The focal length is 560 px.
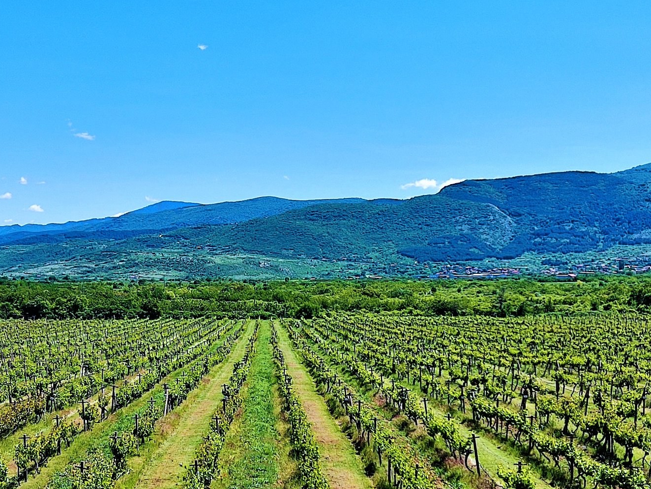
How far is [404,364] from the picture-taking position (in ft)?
130

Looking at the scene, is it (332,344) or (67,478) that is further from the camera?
(332,344)

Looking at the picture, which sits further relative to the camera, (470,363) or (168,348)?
(168,348)

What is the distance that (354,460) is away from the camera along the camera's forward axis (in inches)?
794

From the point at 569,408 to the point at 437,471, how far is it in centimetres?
837

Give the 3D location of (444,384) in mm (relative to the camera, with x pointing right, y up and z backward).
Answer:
(7110, -8531, -33625)

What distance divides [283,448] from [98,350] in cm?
3298

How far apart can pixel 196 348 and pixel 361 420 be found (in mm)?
29870

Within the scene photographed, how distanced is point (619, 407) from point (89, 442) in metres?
22.3

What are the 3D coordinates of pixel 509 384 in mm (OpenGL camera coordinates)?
(11387, -8766, -34857)

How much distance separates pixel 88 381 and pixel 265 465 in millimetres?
18155

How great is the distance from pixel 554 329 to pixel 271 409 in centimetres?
4492

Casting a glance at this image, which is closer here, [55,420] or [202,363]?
[55,420]

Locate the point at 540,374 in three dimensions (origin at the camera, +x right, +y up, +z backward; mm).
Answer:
(15080, -9242, -39621)

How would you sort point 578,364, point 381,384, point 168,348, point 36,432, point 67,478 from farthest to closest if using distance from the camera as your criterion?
point 168,348, point 578,364, point 381,384, point 36,432, point 67,478

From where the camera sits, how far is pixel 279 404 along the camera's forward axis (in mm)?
29064

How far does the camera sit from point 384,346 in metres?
50.3

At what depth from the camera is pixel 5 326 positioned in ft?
231

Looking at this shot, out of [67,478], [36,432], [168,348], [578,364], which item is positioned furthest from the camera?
[168,348]

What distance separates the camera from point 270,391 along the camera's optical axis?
32274 mm

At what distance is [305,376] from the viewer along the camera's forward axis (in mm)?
38477

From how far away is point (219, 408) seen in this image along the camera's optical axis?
27.1m

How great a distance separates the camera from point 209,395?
31.7 metres
